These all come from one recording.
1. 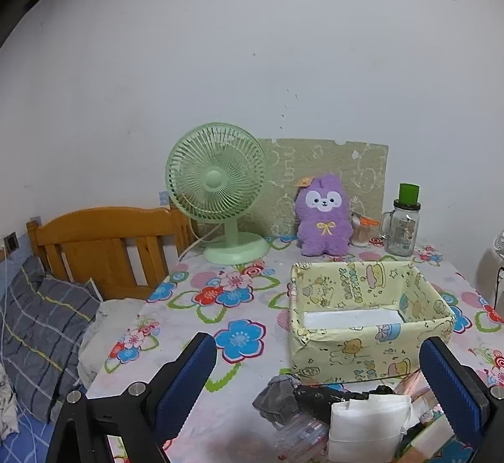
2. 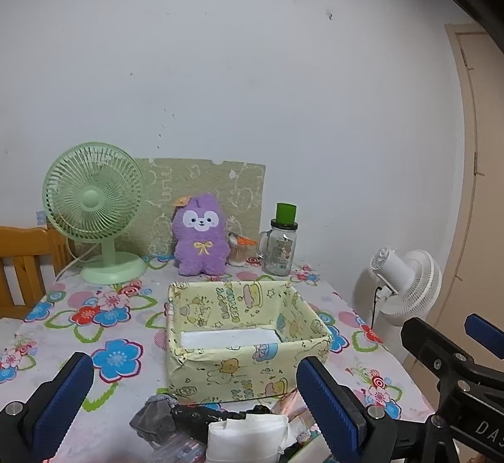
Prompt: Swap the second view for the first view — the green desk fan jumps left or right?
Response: Right

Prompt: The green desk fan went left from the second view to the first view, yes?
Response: No

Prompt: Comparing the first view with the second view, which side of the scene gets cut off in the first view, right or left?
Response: Right

